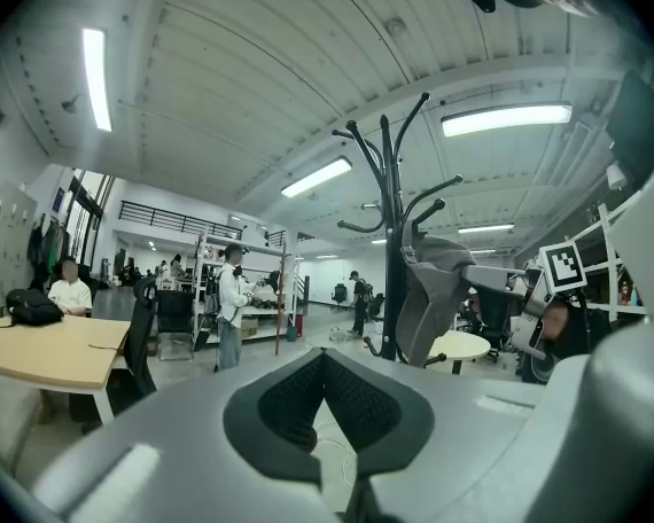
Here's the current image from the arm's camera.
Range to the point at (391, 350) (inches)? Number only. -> 14.0
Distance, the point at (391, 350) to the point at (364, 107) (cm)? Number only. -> 192.7
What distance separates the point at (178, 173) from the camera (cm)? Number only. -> 220.1
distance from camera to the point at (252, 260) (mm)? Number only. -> 4862
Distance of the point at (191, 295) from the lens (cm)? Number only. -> 201.3
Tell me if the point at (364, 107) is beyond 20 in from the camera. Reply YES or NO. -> YES
